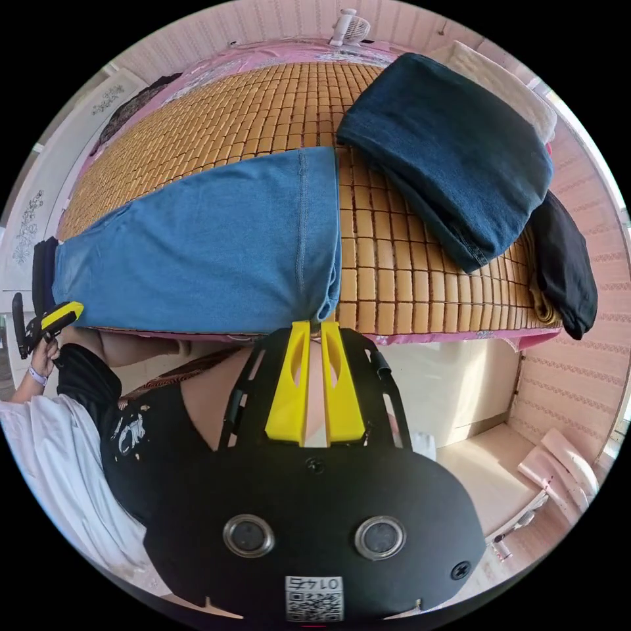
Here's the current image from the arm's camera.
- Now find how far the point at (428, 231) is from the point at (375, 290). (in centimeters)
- around 12.4 cm
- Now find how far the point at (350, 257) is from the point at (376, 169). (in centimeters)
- around 13.8 cm
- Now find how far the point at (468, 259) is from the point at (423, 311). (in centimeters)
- around 9.5 cm
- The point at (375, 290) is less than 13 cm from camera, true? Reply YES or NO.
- NO
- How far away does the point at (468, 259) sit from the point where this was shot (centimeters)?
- around 18.2 cm
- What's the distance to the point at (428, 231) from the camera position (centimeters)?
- around 21.6 cm
